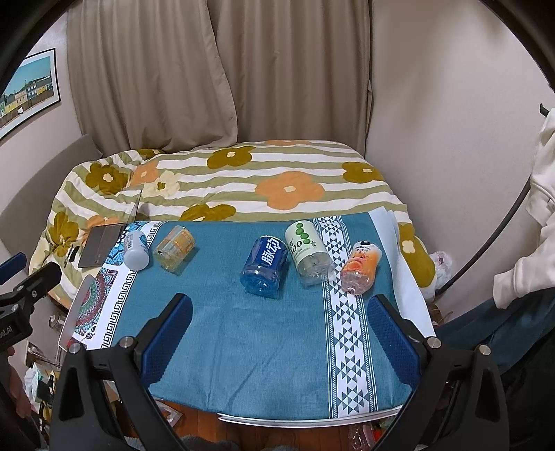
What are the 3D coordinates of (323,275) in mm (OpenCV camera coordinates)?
(73, 64, 354)

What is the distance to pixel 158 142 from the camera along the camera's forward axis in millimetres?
1381

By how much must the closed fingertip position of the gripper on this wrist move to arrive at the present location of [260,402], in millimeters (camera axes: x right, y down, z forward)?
(-27, 187, 98)

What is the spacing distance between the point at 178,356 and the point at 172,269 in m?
0.172

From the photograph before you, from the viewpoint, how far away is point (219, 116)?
1.173 m

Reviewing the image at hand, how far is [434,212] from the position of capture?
29.14 inches

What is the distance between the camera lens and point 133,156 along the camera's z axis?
4.129 ft

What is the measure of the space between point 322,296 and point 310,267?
56 millimetres

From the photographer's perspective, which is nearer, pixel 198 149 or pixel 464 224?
pixel 464 224

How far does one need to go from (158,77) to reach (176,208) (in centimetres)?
102.2

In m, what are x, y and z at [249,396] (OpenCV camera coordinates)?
(-0.042, 0.217, 0.234)

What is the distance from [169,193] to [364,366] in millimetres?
1060

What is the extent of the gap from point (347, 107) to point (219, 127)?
0.859 m

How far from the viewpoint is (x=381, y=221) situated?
45.0 centimetres

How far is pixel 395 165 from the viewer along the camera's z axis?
0.992 m

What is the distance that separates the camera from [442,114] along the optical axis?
559 millimetres

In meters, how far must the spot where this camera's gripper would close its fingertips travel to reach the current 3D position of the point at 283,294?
0.233

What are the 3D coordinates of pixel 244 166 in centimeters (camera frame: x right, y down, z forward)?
(-18.3, -36.0, 104.0)

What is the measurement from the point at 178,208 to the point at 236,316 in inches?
27.78

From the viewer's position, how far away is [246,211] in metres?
0.814

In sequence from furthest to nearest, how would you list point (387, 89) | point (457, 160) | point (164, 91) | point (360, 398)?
point (164, 91)
point (387, 89)
point (457, 160)
point (360, 398)

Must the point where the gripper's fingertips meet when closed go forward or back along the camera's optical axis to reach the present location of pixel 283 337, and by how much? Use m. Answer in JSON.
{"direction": "forward", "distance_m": 0.171}

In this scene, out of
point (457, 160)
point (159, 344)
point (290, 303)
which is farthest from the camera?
point (457, 160)

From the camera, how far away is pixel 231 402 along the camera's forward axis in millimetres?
226

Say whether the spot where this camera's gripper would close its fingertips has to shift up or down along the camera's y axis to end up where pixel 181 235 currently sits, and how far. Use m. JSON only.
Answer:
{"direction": "up", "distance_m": 0.041}

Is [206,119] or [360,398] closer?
[360,398]

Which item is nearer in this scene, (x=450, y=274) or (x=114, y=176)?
(x=450, y=274)
